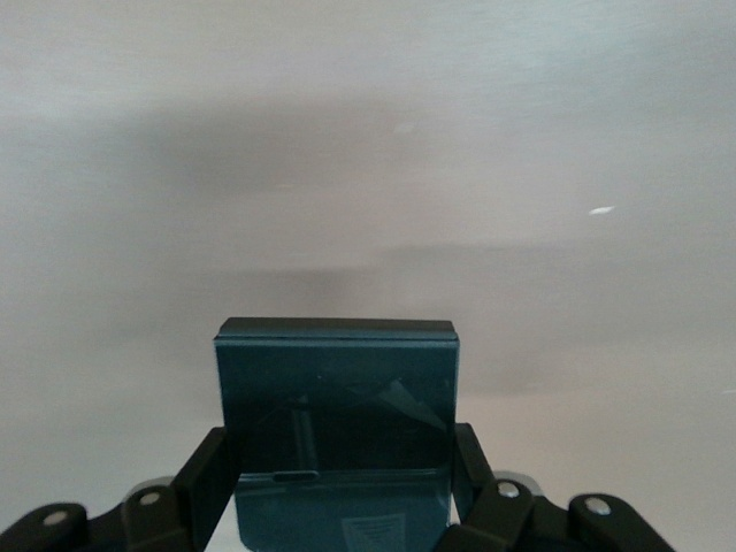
The camera depth at the black phone @ (336,403) is 13.2 cm.
The black phone @ (336,403) lies at a distance from the spot at pixel (391,235) of about 9.5 cm.
Of the spot at pixel (107,351) and the spot at pixel (405,419), the lower depth value goes to the spot at pixel (405,419).
The range from the camera to the spot at pixel (628,186) is 19.6 cm.
The spot at pixel (618,186) lies at a distance from the spot at pixel (405,419) of about 14.4 cm.
The distance from the camera to the spot at pixel (618,186) is 19.6 cm.
Seen from the camera, the spot at pixel (156,211) lies at a depth of 20.0 cm.
